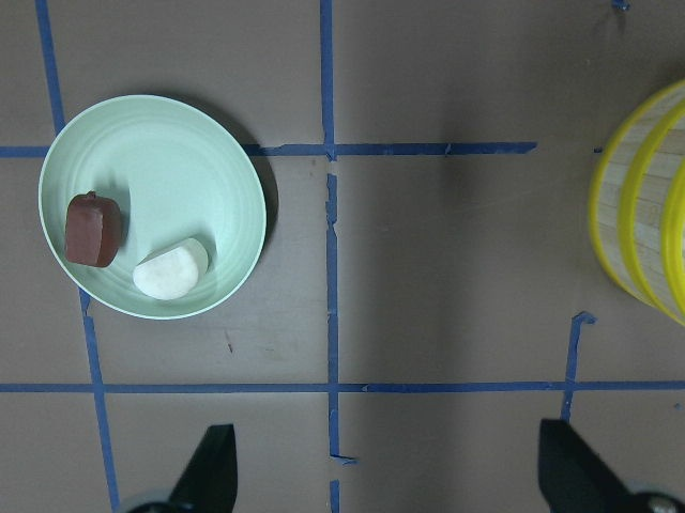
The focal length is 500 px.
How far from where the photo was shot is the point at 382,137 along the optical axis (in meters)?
0.44

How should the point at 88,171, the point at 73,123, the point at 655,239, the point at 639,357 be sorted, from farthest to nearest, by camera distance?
the point at 639,357, the point at 88,171, the point at 73,123, the point at 655,239

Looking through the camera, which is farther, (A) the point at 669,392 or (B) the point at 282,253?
(A) the point at 669,392

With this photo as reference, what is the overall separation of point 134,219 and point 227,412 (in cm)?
21.6

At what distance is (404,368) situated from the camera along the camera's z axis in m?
0.50

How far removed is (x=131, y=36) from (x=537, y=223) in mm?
396

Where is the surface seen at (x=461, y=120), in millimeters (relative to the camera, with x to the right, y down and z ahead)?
(103, -122, 438)

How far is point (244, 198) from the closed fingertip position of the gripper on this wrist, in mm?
324

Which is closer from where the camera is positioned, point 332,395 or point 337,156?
point 337,156

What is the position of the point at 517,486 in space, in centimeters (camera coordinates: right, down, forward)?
(18.6, 24.8, 53.7)

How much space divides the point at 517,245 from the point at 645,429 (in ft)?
0.82

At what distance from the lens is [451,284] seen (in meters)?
0.48

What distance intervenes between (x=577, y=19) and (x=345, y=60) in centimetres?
19.8

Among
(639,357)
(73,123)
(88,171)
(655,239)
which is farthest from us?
(639,357)

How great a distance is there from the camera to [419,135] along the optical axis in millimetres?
442

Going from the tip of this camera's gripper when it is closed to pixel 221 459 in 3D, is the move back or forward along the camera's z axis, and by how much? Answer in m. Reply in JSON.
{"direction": "back", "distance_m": 0.030}

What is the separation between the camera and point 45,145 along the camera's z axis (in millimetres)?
446

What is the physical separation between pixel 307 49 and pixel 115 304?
28.7 cm

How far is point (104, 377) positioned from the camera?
1.659 ft

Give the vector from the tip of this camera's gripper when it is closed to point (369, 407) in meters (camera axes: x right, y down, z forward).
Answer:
(0.013, 0.097, 0.353)

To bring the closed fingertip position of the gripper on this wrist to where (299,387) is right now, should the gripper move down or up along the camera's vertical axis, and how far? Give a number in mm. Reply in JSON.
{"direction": "down", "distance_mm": 75}

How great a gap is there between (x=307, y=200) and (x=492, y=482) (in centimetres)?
36.2

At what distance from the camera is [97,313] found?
0.49 metres

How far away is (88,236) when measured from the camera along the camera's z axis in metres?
0.42

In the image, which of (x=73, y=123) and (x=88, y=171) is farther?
(x=88, y=171)

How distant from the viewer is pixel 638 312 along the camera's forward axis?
1.587 ft

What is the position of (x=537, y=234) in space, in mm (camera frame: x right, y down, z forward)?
(180, -22, 465)
